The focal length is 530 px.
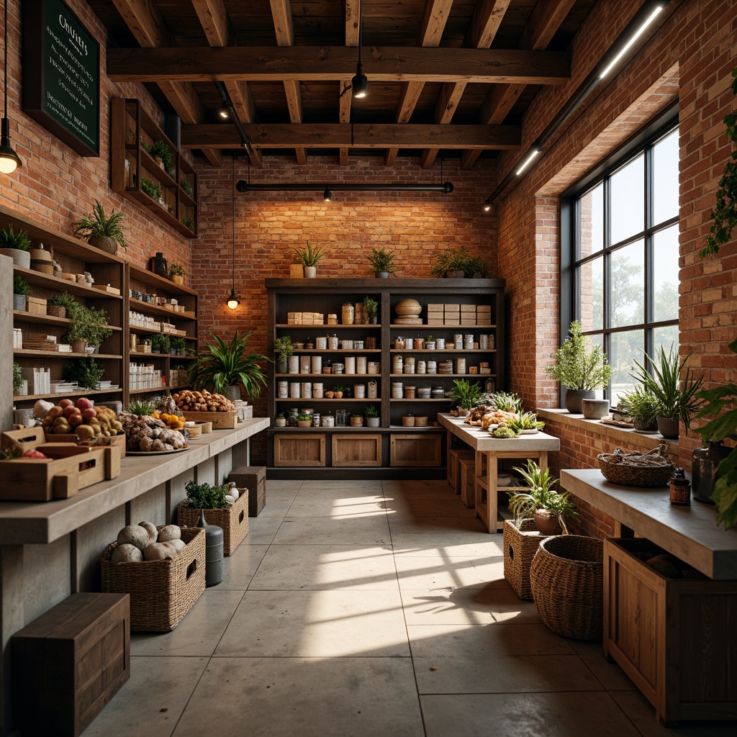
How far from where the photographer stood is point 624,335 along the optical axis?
4621 millimetres

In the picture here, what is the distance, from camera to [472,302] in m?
7.54

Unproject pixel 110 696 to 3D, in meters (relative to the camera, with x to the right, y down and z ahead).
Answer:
(-1.12, 1.42, 2.29)

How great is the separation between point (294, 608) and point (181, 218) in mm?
5337

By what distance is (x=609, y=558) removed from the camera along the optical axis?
2.64 meters

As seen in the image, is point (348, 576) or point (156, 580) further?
point (348, 576)

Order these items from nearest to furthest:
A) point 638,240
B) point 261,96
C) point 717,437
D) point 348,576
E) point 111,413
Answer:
point 717,437 < point 111,413 < point 348,576 < point 638,240 < point 261,96

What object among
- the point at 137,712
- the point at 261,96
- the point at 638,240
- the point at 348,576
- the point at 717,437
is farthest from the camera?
the point at 261,96

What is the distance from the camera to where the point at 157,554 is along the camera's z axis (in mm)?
2875

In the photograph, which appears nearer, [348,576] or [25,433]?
[25,433]

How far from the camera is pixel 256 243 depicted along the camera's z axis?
7633 mm

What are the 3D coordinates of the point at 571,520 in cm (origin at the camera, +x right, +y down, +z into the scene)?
(179, 134, 466)

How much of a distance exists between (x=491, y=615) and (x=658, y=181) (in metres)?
3.39

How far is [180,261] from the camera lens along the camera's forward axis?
23.6ft

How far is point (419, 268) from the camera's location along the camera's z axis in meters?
7.58

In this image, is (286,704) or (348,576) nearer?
(286,704)

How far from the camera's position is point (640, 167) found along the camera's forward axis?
4367mm

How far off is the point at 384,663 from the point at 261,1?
5.16 m

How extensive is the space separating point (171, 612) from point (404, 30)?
5219 mm

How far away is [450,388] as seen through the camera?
7500mm

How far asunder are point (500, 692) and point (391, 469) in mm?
4593

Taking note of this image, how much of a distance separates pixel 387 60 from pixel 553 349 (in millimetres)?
3384

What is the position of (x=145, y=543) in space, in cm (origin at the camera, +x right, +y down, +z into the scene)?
(-126, 99, 298)
